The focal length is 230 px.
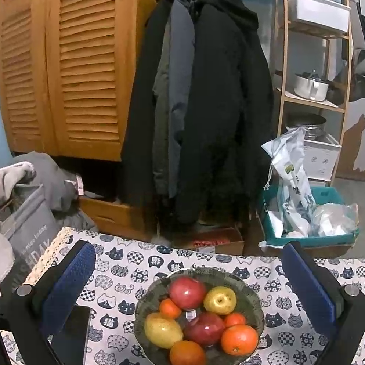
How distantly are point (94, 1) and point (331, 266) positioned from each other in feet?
3.49

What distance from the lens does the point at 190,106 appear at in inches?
23.22

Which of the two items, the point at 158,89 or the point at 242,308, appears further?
the point at 158,89

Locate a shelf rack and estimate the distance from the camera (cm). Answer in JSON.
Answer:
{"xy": [315, 102], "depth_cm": 72.5}

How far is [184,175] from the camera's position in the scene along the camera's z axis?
65.6 centimetres

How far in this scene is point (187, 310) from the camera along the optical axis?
421mm

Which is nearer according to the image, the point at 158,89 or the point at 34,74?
the point at 158,89

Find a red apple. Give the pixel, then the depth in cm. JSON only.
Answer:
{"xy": [188, 292], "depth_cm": 39.4}

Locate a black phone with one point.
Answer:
[75,337]

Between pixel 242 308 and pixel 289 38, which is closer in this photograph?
pixel 242 308

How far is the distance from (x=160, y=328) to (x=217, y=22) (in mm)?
743

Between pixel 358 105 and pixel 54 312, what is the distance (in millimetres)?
1978

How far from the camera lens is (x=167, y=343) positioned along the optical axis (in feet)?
1.04

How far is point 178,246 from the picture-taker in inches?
37.11

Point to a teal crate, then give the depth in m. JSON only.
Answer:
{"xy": [309, 223], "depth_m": 0.667}

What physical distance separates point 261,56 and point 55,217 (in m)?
1.08

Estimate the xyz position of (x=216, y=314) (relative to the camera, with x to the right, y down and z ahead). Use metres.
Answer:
(0.061, 0.243, 0.361)

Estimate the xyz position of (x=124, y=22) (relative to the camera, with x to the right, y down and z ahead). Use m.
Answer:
(-0.181, -0.493, 0.554)

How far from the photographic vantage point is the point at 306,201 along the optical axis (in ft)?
2.15

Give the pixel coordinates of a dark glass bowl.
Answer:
[256,304]

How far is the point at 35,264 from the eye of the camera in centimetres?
50.0

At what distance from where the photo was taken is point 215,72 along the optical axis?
0.56 meters

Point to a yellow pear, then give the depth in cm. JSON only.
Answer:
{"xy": [163, 330], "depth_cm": 32.7}
